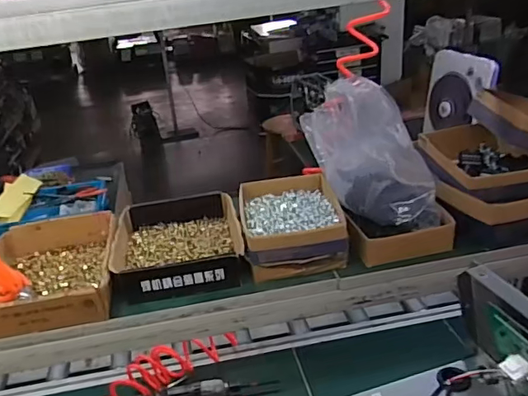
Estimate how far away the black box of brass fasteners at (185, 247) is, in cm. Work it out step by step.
Edge pixels: (109, 261), (243, 239)
Actual size ≈ 20.8 cm
Apparent size = √((243 - 109)² + (261 - 239)²) = 136 px
Focal length ≈ 500 px
Depth = focal length · actual size / apparent size = 500 · 20.8 / 136 = 76.5 cm
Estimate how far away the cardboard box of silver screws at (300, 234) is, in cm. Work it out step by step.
Edge pixels: (242, 234), (345, 218)
Actual size ≈ 15.6 cm
Apparent size = √((345 - 242)² + (234 - 218)²) = 104 px
Depth = focal length · actual size / apparent size = 500 · 15.6 / 104 = 75.0 cm
